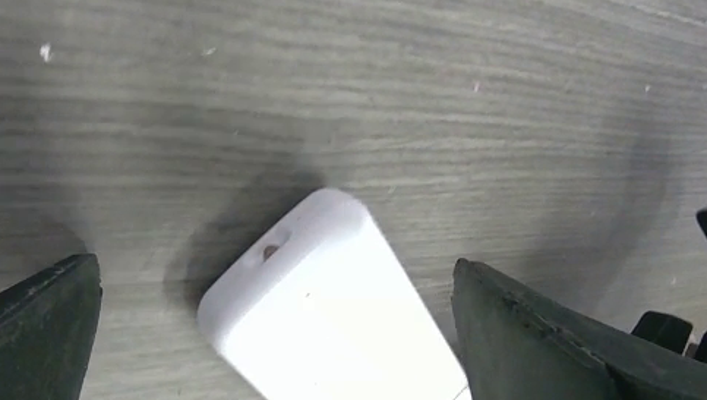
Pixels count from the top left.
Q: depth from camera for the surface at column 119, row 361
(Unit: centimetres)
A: Approximately 15.9 centimetres.
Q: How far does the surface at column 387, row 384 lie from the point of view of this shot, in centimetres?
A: The depth is 19.2 centimetres.
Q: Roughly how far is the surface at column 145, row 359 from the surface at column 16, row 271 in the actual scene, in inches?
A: That's roughly 1.7 inches.
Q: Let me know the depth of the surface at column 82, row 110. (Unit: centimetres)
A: Around 13.3 centimetres.
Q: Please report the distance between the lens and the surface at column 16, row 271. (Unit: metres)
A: I'd say 0.135 metres.
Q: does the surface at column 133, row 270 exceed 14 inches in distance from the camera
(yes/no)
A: No.
